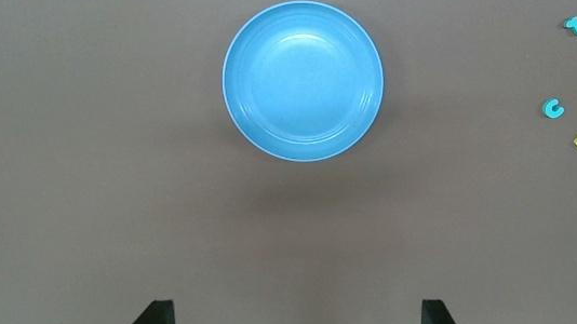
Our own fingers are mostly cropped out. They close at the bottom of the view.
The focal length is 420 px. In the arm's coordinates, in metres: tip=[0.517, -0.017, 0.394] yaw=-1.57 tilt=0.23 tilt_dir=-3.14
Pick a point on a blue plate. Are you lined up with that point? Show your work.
Blue plate: at (304, 81)
Going straight down, the gripper lands at: (315, 101)
Gap right in the picture: about -0.014 m
Gap up in the picture: about 0.026 m
Picture right, in the arm's axes = (cos(yaw), sin(yaw)) = (cos(-1.57), sin(-1.57)) = (0.001, -1.000)
Picture up, in the arm's axes = (-sin(yaw), cos(yaw)) = (1.000, 0.001)
Move = gap right * picture right + gap up * picture up = -0.014 * (0.001, -1.000) + 0.026 * (1.000, 0.001) = (0.026, 0.014) m
New position = tip + move = (0.517, -0.017) + (0.026, 0.014) = (0.543, -0.003) m
Distance to move = sqrt(0.026^2 + 0.014^2) = 0.030 m
Lined up (within 0.02 m)? 0.030 >= 0.02, so no
